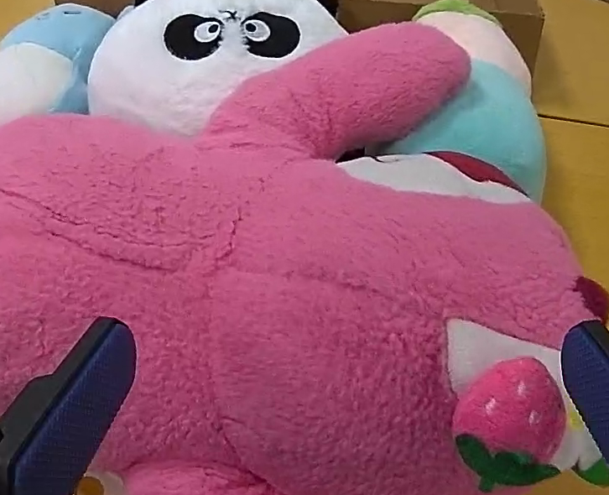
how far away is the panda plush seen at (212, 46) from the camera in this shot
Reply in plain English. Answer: The distance between the camera and the panda plush seen at (212, 46) comes out to 251 mm.
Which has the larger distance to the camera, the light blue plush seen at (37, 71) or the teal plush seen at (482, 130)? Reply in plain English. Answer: Of the light blue plush seen at (37, 71) and the teal plush seen at (482, 130), the more remote from the camera is the light blue plush.
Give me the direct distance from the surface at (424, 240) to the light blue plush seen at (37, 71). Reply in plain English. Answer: The 3D distance between the surface at (424, 240) and the light blue plush seen at (37, 71) comes to 293 mm.
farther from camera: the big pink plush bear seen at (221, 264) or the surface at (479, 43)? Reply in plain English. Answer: From the camera's viewpoint, the farther of the big pink plush bear seen at (221, 264) and the surface at (479, 43) is the surface at (479, 43).
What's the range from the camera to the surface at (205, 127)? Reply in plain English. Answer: The distance between the camera and the surface at (205, 127) comes out to 223 mm.
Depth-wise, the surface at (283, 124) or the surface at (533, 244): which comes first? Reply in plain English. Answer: Of the surface at (533, 244) and the surface at (283, 124), the one nearer the lens is the surface at (533, 244).
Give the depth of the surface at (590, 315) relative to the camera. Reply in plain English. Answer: The camera sees the surface at (590, 315) at a depth of 141 mm.
